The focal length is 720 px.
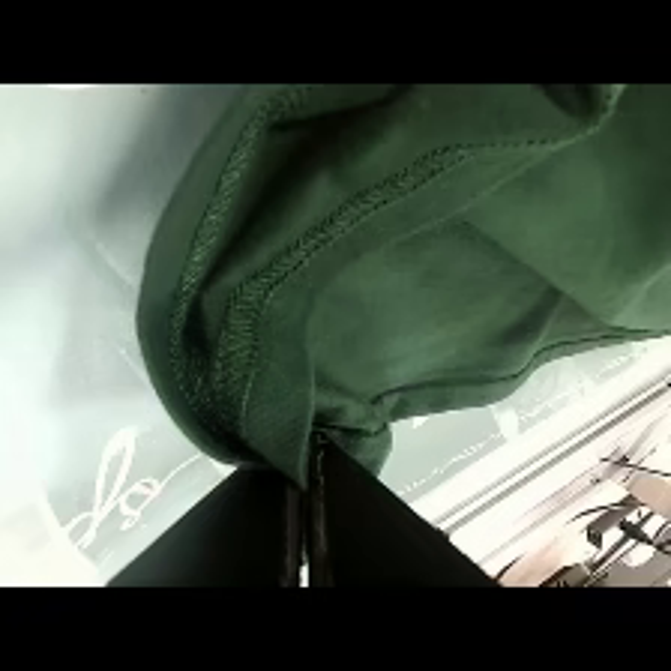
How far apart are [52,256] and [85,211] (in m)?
0.010

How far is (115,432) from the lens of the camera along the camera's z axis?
6.80 inches

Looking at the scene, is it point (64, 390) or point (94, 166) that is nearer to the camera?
point (94, 166)

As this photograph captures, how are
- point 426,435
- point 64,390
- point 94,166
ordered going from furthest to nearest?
point 426,435 → point 64,390 → point 94,166

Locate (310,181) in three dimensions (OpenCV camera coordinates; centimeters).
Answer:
(0.0, -3.1, 13.5)

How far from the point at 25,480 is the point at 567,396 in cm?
28.8

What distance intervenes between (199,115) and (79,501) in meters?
0.108

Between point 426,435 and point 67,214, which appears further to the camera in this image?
point 426,435

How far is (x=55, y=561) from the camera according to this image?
0.651 ft

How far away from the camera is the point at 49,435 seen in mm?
160

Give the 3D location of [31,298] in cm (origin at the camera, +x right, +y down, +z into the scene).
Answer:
(-5.1, -0.9, 13.0)

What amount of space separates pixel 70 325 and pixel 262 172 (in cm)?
4.8

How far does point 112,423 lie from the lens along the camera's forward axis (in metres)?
0.169

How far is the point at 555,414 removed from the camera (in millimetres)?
384

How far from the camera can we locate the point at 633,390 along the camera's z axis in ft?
1.489

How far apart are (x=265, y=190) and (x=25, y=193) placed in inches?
1.68

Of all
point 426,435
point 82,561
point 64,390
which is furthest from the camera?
point 426,435

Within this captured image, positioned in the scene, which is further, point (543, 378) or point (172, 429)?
point (543, 378)

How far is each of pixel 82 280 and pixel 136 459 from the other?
6.7cm

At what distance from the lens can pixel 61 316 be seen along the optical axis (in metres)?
0.137

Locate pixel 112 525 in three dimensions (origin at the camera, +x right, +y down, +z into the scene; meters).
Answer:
(-0.056, 0.050, 0.202)

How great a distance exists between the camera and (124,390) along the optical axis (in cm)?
16.4

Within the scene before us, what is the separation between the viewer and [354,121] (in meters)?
0.134
